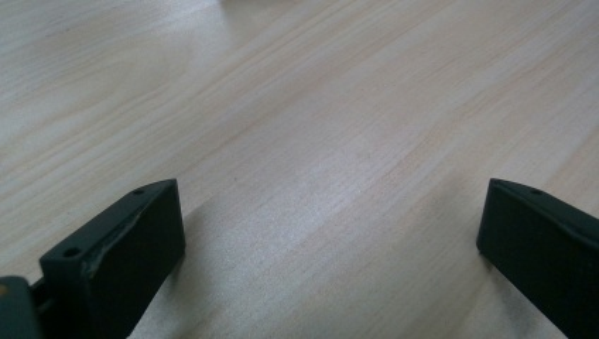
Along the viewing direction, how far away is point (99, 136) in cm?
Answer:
12.4
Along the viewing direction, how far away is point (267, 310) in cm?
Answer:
9.6
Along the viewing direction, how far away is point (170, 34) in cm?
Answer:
15.4
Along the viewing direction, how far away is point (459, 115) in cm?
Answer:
13.2
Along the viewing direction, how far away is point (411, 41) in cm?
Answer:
15.5
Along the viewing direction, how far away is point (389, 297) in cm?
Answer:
9.8
